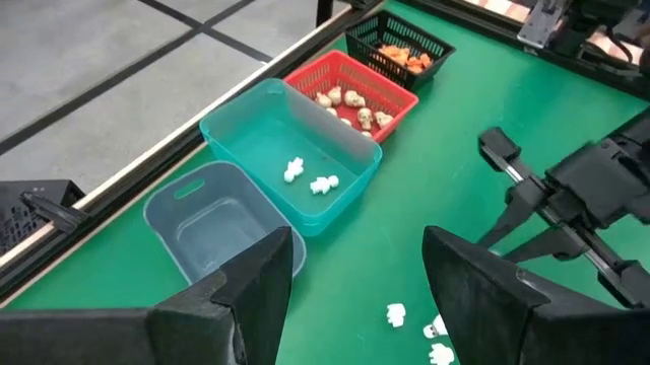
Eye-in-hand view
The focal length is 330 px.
> Camera-wise, pixel (448, 184) or pixel (125, 121), which is closer?
Pixel (448, 184)
> Determine whether pixel (318, 304) is positioned farther from the camera than pixel (199, 310).
Yep
> Depth check: is pixel (621, 176) in front of pixel (165, 176) from the camera's point of view?
Yep
> Taking 56cm as the threshold, is pixel (421, 281) beyond it from the camera?
Nope
> Straight-line distance, pixel (165, 176) to pixel (125, 121)? I need it in cm.
141.6cm
> Can you measure pixel (318, 304) to pixel (621, 176)? I need it in cm.
27.0cm
